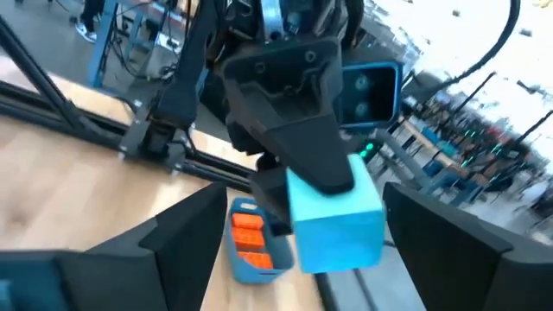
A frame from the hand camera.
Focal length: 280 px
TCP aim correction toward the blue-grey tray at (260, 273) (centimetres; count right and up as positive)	[-3.5, -28.5]
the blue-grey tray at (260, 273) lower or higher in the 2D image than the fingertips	lower
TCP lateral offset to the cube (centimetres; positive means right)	1.1
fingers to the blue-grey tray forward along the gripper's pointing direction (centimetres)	25.7
